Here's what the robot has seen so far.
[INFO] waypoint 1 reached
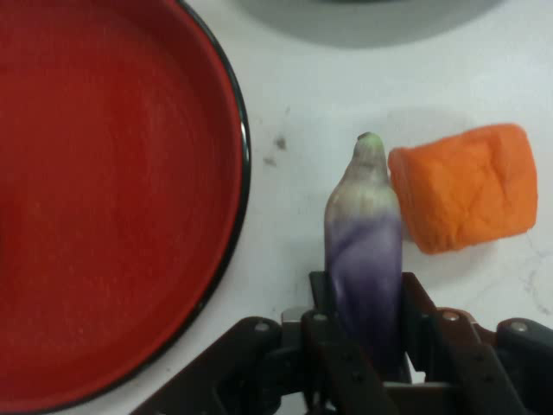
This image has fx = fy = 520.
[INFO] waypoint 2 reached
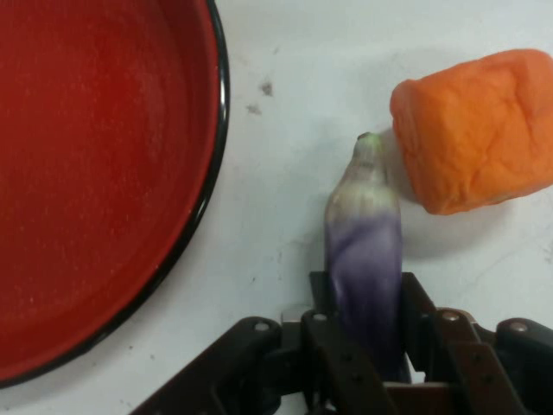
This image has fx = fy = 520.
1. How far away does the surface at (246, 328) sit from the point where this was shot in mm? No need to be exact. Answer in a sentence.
Relative to the camera, the surface at (246, 328) sits at a depth of 135 mm.
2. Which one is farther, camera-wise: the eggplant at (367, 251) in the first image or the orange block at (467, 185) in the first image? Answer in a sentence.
Depth comparison of the eggplant at (367, 251) in the first image and the orange block at (467, 185) in the first image: the farther is the orange block.
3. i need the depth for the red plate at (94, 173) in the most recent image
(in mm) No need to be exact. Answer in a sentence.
The picture puts the red plate at (94, 173) in the most recent image at a depth of 236 mm.
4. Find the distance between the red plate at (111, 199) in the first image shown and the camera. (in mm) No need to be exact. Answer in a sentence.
The red plate at (111, 199) in the first image shown sits 278 mm from the camera.
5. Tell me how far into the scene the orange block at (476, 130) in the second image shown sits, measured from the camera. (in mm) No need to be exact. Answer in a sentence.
The orange block at (476, 130) in the second image shown appears at a camera distance of 163 mm.
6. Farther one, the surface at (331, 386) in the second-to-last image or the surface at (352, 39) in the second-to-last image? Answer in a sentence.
Of the surface at (331, 386) in the second-to-last image and the surface at (352, 39) in the second-to-last image, the one with the larger depth is the surface at (352, 39) in the second-to-last image.
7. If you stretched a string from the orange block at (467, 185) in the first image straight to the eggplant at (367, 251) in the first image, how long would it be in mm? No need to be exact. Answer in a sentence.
The actual distance between the orange block at (467, 185) in the first image and the eggplant at (367, 251) in the first image is close to 61 mm.
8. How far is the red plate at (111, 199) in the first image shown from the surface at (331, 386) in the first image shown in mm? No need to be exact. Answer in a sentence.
As the crow flies, the red plate at (111, 199) in the first image shown to the surface at (331, 386) in the first image shown is 206 mm.
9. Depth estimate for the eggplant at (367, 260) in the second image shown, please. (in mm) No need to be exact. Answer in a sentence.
From where the picture was taken, the eggplant at (367, 260) in the second image shown is about 164 mm away.
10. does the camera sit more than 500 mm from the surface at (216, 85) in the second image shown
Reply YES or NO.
NO.
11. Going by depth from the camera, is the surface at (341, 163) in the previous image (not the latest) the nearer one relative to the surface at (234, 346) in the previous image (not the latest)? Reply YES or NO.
NO.
